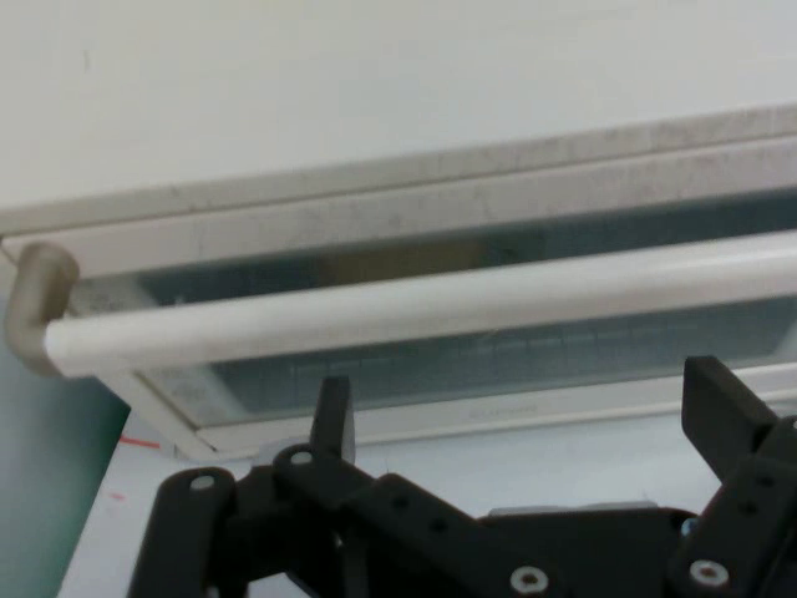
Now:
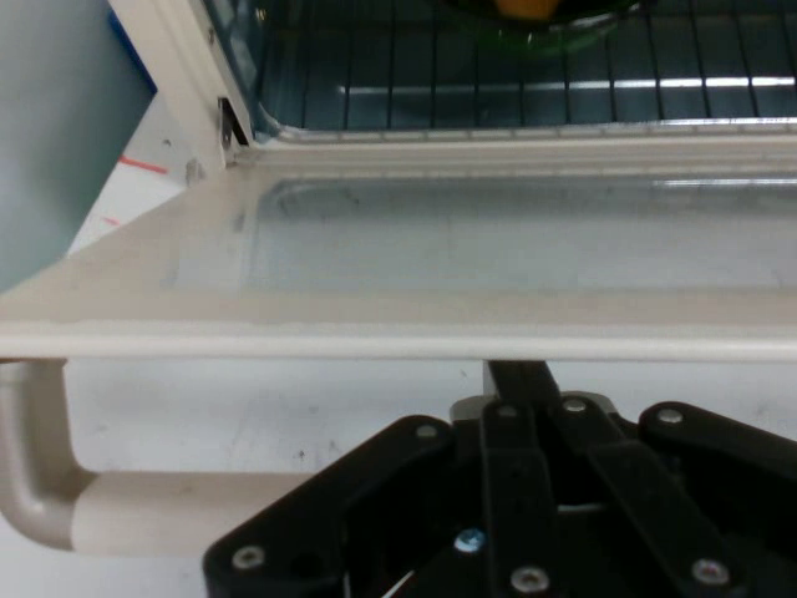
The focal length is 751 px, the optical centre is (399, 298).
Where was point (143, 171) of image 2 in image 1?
[140, 447]
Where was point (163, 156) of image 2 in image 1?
[155, 431]
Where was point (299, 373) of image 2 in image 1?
out of view
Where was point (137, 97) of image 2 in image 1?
hidden
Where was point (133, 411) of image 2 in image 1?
out of view
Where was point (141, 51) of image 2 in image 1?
[136, 410]
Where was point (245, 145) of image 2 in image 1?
[220, 439]
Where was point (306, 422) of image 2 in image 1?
out of view
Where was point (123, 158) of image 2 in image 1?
[123, 437]
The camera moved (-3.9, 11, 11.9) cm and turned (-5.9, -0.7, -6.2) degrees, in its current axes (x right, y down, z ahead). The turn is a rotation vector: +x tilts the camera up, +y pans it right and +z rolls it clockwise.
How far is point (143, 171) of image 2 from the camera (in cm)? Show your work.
Same point in image 1: (140, 447)
Lens distortion: small
Corrected for the turn = (140, 447) rotated by (5.9, 0.7, 6.2) degrees = (143, 340)
Parallax in y = 340 - 171 = 169 px
Pixels from centre = 340 - 298 = 42 px
Depth = (focal length * move down - pixels from centre * move ahead) / parallax = (751 * 11 - 42 * 11.9) / 169 = (8261 - 499.8) / 169 = 7761.2 / 169 = 45.9 cm
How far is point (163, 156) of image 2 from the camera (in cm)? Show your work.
Same point in image 1: (155, 431)
Lens distortion: small
Corrected for the turn = (155, 431) rotated by (5.9, 0.7, 6.2) degrees = (159, 326)
Parallax in y = 326 - 156 = 170 px
Pixels from centre = 326 - 298 = 28 px
Depth = (focal length * move down - pixels from centre * move ahead) / parallax = (751 * 11 - 28 * 11.9) / 170 = (8261 - 333.2) / 170 = 7927.8 / 170 = 46.6 cm
